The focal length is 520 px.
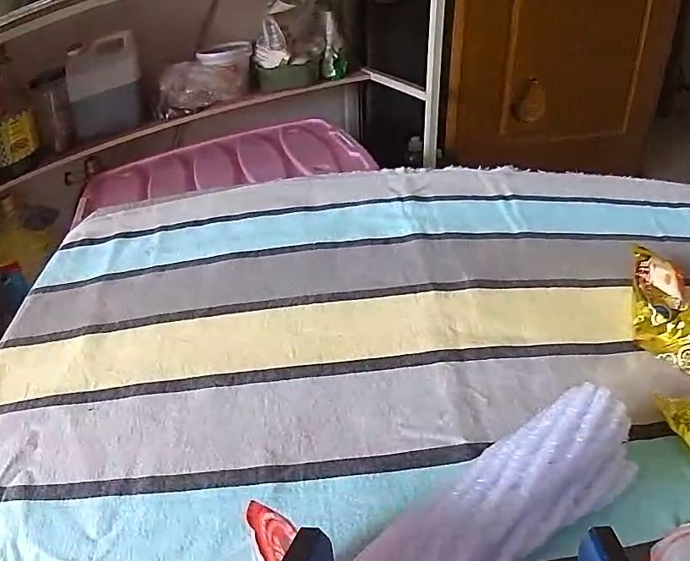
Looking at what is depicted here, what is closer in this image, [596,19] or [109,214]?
[109,214]

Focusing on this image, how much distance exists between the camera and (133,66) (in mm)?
962

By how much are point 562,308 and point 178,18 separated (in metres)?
1.190

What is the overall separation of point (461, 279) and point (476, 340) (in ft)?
0.161

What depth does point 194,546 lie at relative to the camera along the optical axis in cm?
15.6

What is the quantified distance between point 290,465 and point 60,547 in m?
0.099

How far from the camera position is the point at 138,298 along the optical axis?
0.926ft

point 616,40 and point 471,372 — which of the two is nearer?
point 471,372

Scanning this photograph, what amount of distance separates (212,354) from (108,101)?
38.21 inches

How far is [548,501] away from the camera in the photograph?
0.432 feet

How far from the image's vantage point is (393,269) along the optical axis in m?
0.278

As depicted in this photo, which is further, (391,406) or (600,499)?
(391,406)

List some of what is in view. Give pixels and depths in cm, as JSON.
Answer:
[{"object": "red-printed scrap", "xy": [275, 533], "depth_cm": 12.1}, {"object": "foam sleeve", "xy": [507, 512], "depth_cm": 12.5}]

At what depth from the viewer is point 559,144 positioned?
52.61 inches

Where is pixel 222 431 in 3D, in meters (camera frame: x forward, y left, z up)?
(0.197, 0.050, -0.057)

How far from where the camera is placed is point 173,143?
3.668ft

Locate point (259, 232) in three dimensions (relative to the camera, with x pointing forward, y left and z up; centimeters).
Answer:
(32.5, 5.4, 3.1)

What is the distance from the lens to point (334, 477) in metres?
0.174
